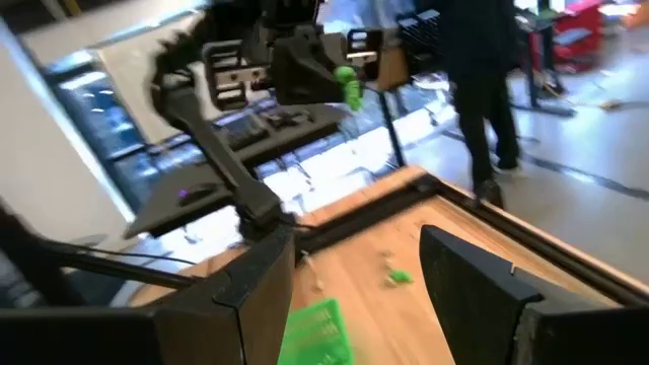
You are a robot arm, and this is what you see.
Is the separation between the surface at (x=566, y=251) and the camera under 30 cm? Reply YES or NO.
NO.

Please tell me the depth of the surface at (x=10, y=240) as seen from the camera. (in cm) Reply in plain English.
Maybe 51.0 cm.

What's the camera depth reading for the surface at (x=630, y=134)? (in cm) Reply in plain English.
I'd estimate 222.6 cm.

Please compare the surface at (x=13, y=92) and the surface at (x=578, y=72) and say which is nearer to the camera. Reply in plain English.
The surface at (x=13, y=92), by the look of it.

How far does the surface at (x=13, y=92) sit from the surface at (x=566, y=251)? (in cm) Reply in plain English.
Just about 376.6 cm.

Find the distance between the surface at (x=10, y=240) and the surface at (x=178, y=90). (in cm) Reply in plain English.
About 35.3 cm apart.

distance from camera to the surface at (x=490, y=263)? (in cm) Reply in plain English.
I'd say 7.6 cm.

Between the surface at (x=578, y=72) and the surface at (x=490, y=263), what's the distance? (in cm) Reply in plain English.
Somewhere around 448.7 cm.

